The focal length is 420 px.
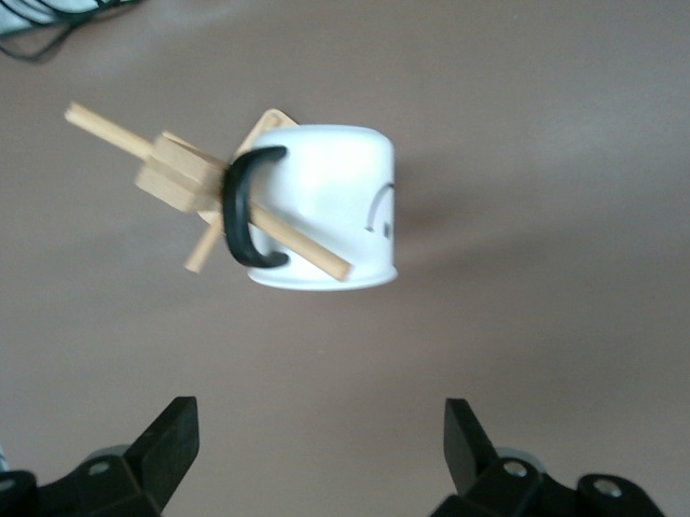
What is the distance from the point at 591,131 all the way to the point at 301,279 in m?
0.465

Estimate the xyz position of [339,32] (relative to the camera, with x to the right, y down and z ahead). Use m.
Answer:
(-0.011, -0.276, 0.497)

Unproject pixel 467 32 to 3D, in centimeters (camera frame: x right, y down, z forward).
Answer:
(14.2, -27.6, 49.6)

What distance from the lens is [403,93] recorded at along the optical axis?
0.504 m

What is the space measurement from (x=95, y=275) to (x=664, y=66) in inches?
29.50

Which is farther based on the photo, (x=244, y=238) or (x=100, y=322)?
(x=100, y=322)

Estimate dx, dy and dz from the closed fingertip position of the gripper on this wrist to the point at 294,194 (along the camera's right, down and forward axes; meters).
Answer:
(-0.019, -0.099, 0.062)

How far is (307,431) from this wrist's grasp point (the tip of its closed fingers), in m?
0.425

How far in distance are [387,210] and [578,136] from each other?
0.384 meters

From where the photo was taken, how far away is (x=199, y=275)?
0.532 meters

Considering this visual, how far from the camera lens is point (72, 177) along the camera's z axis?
0.519 meters

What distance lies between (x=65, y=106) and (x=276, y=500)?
1.894ft

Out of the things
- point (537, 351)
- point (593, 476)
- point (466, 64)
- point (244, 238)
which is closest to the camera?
point (593, 476)

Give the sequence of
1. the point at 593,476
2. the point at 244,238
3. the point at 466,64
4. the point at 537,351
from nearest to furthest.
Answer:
the point at 593,476 < the point at 244,238 < the point at 466,64 < the point at 537,351

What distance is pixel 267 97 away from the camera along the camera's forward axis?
19.92 inches

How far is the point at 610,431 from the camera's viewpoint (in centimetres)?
55.1

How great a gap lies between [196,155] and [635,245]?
547 millimetres

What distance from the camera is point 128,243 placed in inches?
20.80

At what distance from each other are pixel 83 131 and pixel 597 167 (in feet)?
2.093

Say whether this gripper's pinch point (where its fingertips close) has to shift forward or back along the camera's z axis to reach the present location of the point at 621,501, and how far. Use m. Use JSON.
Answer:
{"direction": "back", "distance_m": 0.074}

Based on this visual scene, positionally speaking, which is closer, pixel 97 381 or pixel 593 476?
pixel 593 476

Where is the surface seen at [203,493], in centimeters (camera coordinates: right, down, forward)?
(-19.8, 31.5, 56.5)

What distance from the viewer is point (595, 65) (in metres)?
0.499

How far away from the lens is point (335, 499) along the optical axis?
1.854 ft

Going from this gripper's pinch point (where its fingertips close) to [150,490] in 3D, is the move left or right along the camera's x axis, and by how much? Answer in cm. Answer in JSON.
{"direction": "left", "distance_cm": 4.6}

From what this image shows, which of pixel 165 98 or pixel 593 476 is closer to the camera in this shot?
pixel 593 476

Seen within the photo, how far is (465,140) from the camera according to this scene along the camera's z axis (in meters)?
0.510
